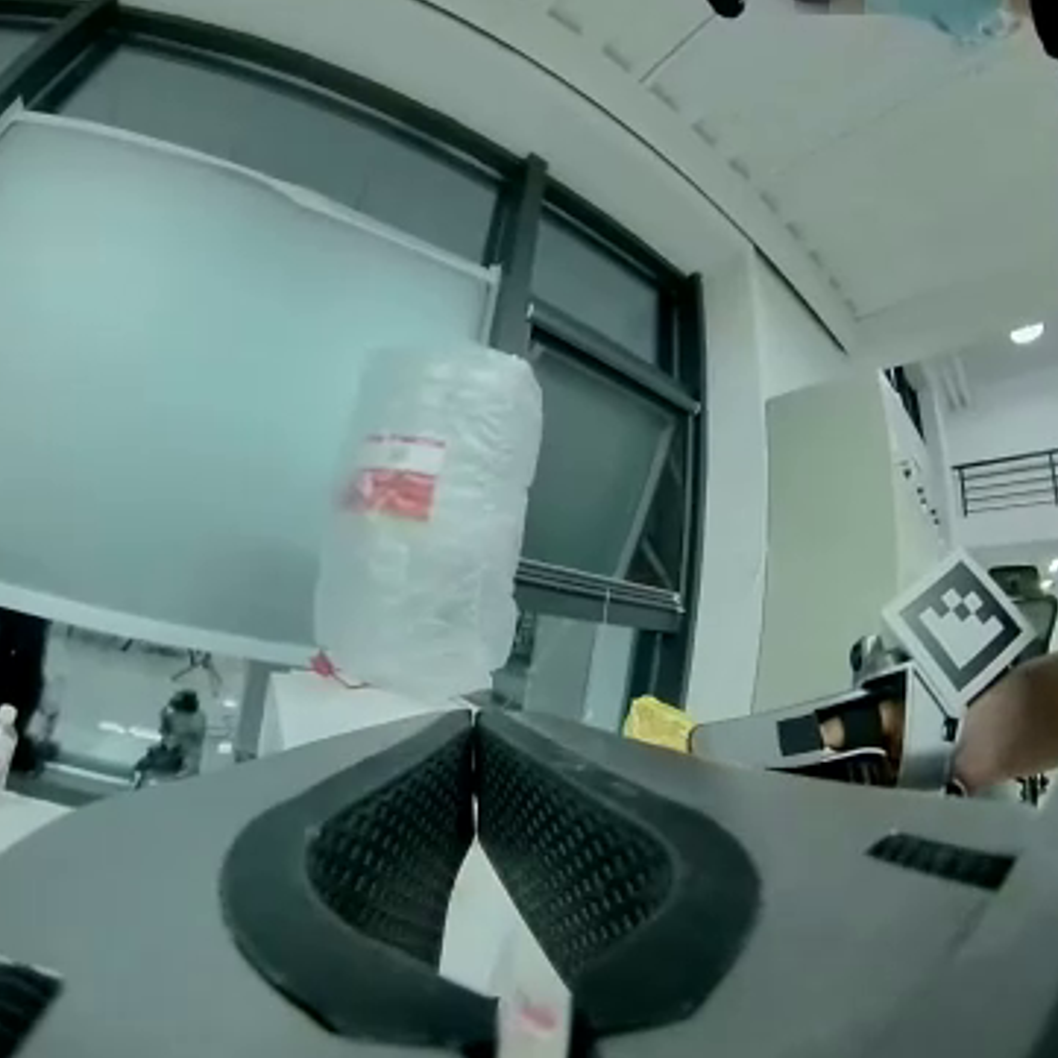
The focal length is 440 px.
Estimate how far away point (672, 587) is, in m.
1.659
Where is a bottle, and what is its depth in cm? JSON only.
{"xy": [429, 520], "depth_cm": 52.0}
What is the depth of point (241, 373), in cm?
105.8
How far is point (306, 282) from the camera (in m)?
1.164
